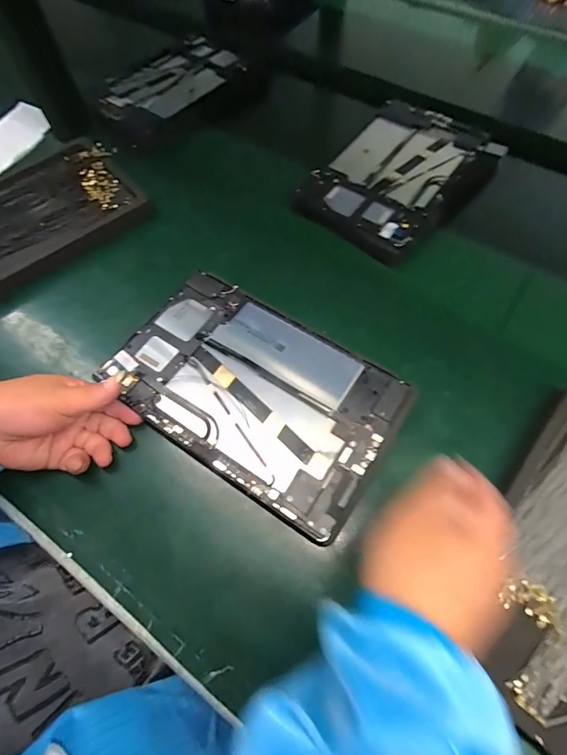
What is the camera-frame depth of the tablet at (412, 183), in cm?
46.3
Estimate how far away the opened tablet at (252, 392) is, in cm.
32.9
